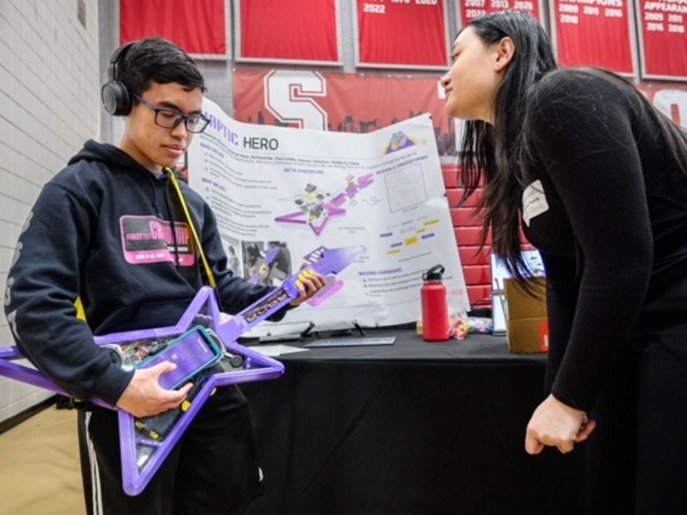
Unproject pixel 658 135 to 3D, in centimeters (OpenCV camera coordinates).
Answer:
(44, -17, 69)

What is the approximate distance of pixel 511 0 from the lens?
3.76 metres

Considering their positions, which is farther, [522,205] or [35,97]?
[35,97]

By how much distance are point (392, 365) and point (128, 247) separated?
0.74m

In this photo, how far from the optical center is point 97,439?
92 cm

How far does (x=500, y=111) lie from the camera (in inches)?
34.7

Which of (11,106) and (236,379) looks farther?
(11,106)

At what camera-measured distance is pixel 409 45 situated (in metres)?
3.56

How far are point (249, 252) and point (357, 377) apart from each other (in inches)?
33.6

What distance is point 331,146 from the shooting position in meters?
2.35

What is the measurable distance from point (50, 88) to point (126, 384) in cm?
344

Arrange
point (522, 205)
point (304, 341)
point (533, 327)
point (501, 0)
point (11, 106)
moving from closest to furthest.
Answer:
1. point (522, 205)
2. point (533, 327)
3. point (304, 341)
4. point (11, 106)
5. point (501, 0)

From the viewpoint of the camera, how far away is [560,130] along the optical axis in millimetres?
638

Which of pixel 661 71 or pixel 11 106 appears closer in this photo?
pixel 11 106

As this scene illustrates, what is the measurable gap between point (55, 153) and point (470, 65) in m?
3.51

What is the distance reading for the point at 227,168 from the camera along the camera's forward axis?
6.89 feet

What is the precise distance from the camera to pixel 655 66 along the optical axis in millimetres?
3844

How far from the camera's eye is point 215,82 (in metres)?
3.30

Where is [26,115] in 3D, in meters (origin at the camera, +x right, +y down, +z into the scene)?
(-1.98, -0.89, 3.16)

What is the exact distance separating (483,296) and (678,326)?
6.48 feet

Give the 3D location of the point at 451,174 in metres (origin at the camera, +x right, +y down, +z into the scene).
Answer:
(0.63, -0.48, 2.92)

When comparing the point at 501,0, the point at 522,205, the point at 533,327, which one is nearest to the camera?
the point at 522,205

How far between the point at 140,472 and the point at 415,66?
328cm
